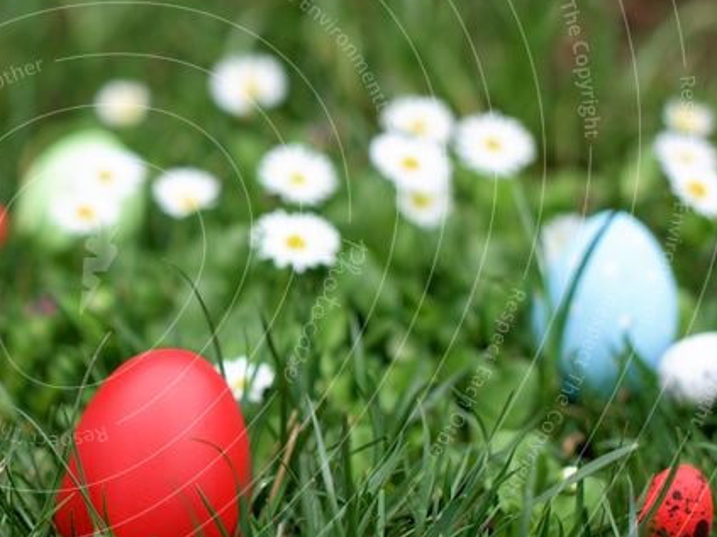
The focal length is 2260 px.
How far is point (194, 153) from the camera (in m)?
0.795
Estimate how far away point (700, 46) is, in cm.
88.6
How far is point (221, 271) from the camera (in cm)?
71.0
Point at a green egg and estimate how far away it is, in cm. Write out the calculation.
Pixel: (70, 178)
Edges: (16, 219), (136, 155)
Size in the image = √((136 - 16)² + (219 - 155)²) = 136 px
True size ≈ 4.5 cm
Depth = focal length × true size / size in the image = 2260 × 4.5 / 136 = 74.8 cm
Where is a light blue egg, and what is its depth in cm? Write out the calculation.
Pixel: (609, 302)
Edges: (597, 393), (621, 214)
Size in the image = √((621 - 597)² + (393 - 214)²) = 181 px
True size ≈ 5.1 cm
Depth = focal length × true size / size in the image = 2260 × 5.1 / 181 = 63.7 cm
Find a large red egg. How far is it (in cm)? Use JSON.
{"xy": [160, 463], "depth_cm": 55.2}
